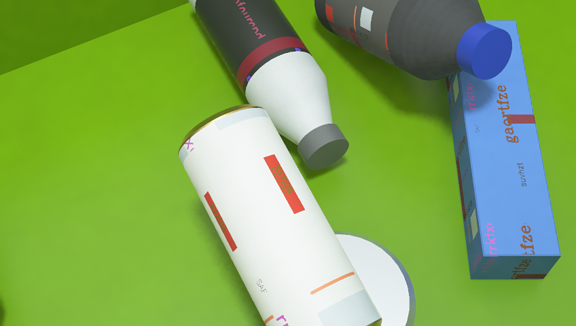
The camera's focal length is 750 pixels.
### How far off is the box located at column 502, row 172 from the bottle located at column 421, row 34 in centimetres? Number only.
9.6

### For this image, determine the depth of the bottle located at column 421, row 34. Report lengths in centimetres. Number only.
43.9

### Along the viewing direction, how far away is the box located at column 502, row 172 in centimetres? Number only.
45.1

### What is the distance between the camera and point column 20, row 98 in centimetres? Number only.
52.7

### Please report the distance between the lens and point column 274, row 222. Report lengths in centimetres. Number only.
36.6

